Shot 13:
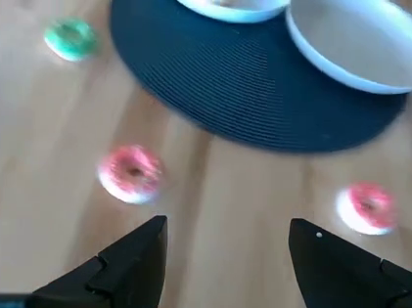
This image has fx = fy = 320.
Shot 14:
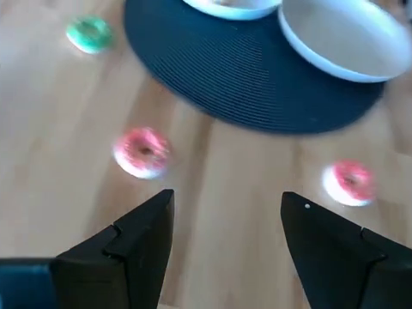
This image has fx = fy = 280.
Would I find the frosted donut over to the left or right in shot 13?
left

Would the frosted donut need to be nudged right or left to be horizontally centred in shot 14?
right

